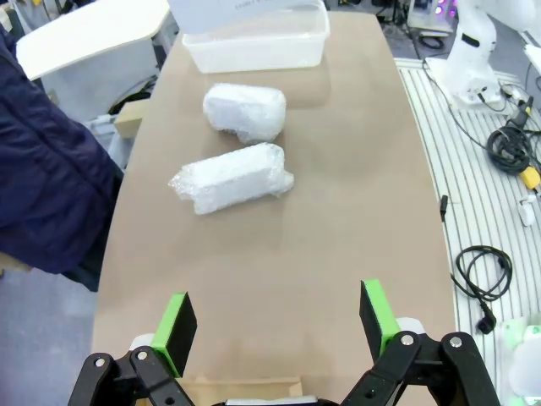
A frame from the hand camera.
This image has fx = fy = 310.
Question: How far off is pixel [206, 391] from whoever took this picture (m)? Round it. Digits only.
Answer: 0.39

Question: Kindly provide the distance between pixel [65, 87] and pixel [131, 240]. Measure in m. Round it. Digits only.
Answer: 2.68

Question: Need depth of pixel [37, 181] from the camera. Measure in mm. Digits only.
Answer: 457

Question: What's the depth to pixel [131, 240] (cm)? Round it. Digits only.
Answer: 51

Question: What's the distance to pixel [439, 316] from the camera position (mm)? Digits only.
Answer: 405

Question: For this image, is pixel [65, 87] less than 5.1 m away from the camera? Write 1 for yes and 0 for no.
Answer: 1

